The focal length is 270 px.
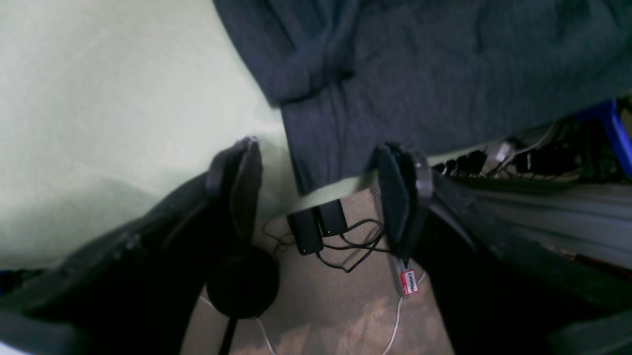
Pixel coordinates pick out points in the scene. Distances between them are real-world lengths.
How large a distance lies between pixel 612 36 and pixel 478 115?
8.8cm

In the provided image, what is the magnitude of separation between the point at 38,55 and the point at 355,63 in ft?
0.439

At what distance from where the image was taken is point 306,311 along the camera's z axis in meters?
0.849

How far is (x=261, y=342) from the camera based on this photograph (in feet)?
2.728

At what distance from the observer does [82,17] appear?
0.111m

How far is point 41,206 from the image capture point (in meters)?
0.112

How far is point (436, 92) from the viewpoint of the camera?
4.92 inches

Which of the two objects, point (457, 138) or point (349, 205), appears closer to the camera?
point (457, 138)

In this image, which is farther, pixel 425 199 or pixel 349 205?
pixel 349 205

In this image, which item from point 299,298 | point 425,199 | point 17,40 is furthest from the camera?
point 299,298

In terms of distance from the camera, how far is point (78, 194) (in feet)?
0.374

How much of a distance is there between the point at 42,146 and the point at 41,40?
0.145ft

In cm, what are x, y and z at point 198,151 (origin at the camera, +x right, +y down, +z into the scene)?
(-5.5, -1.3, 11.9)

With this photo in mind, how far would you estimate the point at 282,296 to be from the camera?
0.835m

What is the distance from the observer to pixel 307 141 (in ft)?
0.383

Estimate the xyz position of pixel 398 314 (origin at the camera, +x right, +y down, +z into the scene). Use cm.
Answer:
(25.6, 44.9, 89.2)

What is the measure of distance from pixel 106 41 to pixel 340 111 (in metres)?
0.104

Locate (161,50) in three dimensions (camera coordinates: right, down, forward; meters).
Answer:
(-0.069, -0.057, 0.115)

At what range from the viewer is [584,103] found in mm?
137

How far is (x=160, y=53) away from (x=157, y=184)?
57 mm

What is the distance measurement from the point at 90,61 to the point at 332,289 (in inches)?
33.84

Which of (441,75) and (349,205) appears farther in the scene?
(349,205)

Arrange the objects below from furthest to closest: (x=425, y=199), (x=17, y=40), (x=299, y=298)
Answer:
(x=299, y=298), (x=17, y=40), (x=425, y=199)
